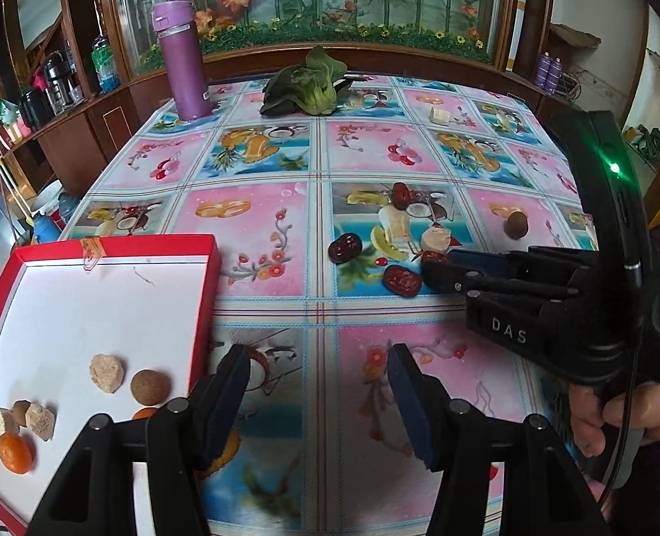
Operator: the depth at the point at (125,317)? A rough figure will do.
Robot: 0.17 meters or so.
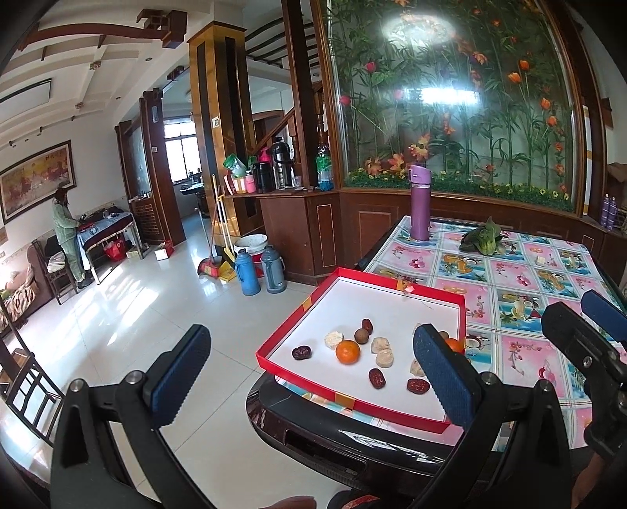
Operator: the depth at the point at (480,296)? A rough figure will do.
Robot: 0.40 meters or so.
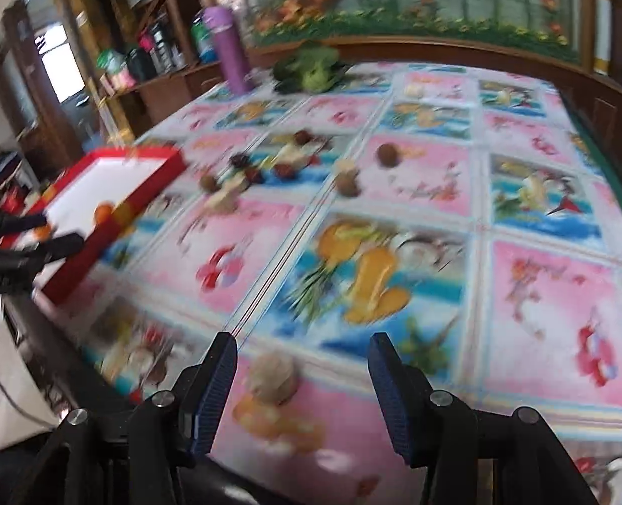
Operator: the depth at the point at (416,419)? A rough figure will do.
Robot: 0.07 meters or so.
